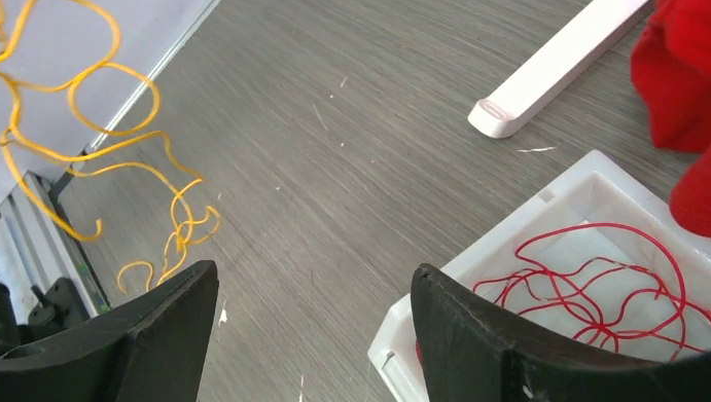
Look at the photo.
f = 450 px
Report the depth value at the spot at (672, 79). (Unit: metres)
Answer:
approx. 0.220 m
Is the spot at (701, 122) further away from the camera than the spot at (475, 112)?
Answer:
no
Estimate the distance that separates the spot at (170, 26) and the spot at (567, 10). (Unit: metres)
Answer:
approx. 0.509 m
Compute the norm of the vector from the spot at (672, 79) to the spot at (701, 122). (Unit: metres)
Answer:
approx. 0.038 m
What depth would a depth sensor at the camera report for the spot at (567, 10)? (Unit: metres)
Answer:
approx. 0.367 m
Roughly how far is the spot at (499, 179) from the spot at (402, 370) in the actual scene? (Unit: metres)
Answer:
approx. 0.157 m
